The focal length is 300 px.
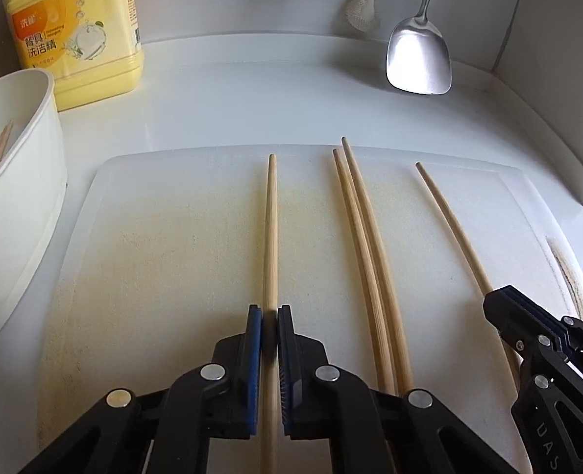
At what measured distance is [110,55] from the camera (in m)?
0.222

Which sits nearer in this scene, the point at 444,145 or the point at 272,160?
the point at 272,160

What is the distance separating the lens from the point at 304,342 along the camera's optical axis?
9.3cm

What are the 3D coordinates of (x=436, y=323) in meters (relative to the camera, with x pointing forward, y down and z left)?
(0.134, 0.043, -0.073)

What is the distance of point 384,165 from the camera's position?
20.4 centimetres

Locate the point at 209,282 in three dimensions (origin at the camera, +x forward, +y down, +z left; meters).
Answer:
(0.139, 0.022, 0.039)

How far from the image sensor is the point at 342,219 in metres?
0.169

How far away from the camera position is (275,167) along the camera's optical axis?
187 mm

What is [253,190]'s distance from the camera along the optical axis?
178 millimetres

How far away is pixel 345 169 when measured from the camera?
19.1 cm

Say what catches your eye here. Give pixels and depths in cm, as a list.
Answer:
- board [171, 229]: 15.5 cm
- yellow detergent bottle [79, 15]: 16.9 cm

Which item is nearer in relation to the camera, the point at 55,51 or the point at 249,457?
the point at 249,457

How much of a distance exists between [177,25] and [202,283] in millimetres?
324

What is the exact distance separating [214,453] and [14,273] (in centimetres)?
13.6

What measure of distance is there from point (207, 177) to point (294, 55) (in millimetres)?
253

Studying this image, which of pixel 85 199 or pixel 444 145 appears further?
pixel 444 145

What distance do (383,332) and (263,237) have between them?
0.254 ft

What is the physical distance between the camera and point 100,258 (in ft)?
0.457
